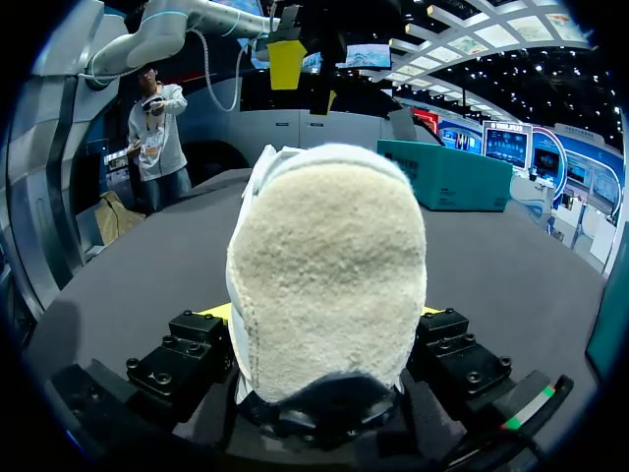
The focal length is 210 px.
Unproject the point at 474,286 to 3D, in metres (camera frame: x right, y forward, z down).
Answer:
(0.168, 0.172, 0.065)

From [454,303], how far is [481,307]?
1.24 inches

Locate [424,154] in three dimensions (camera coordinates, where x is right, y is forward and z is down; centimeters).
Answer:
(23.7, 40.7, -16.1)

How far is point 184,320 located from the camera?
6.9cm

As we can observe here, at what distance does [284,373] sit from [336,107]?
2.736m

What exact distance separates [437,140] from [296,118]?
6.784ft

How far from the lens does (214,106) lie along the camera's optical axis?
2.083 meters

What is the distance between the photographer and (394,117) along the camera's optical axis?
81.9 centimetres

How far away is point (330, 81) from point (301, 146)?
2.358m

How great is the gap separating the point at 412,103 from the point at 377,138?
354.1cm

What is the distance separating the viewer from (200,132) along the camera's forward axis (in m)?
2.156

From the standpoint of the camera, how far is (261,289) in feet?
0.156

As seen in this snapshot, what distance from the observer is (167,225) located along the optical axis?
304mm

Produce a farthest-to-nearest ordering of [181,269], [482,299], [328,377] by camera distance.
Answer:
1. [181,269]
2. [482,299]
3. [328,377]

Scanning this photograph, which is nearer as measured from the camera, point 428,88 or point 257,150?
point 257,150

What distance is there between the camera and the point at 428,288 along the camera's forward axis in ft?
0.588

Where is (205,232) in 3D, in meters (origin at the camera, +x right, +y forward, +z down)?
(-0.171, 0.284, 0.009)

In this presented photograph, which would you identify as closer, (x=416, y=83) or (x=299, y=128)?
(x=299, y=128)

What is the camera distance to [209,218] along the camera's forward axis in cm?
33.5

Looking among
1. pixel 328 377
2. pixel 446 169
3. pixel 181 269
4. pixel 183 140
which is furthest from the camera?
pixel 183 140

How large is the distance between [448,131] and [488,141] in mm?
1561

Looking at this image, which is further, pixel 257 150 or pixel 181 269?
pixel 257 150

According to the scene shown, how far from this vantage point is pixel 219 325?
0.074 meters
